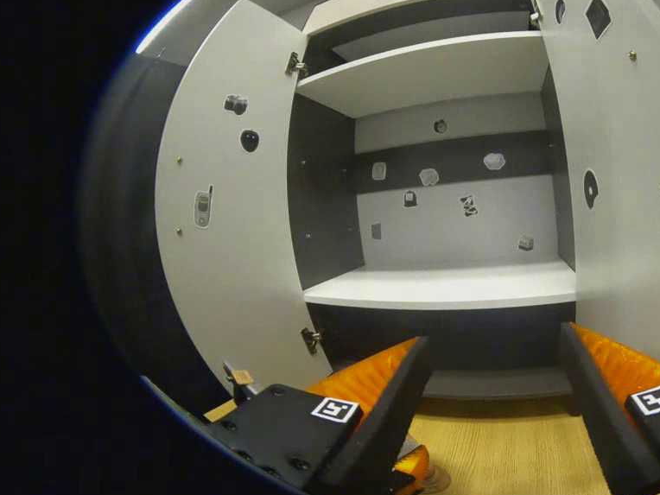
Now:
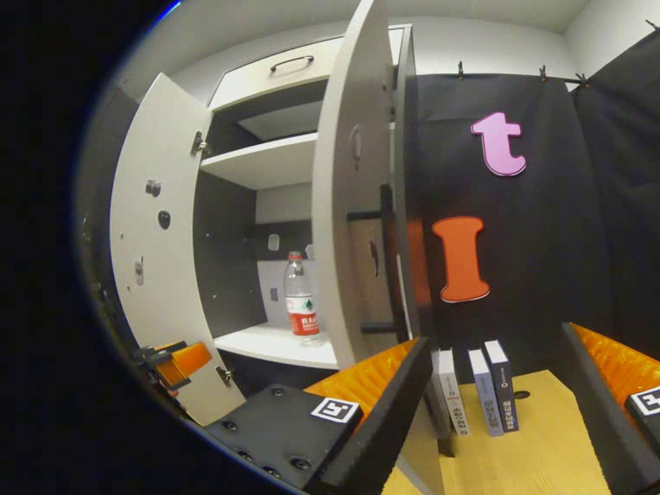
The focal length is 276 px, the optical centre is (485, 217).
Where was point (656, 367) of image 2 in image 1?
on the gripper
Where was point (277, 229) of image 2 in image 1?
[382, 157]
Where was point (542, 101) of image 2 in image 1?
hidden
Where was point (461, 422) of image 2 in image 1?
hidden
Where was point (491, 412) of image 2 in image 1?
hidden
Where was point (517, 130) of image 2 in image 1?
hidden
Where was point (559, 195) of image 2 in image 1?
out of view
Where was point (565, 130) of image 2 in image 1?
out of view
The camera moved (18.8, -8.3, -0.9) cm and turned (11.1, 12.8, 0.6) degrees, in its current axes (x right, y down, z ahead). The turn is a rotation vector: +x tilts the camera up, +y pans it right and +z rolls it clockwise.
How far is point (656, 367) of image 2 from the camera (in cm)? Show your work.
Same point in image 1: it moves with the camera, so can't triangulate
Depth ≈ 8.0 cm
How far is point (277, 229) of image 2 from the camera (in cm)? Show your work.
Same point in image 1: (382, 157)
Lens distortion: too large to triangulate
Depth ≈ 62.3 cm
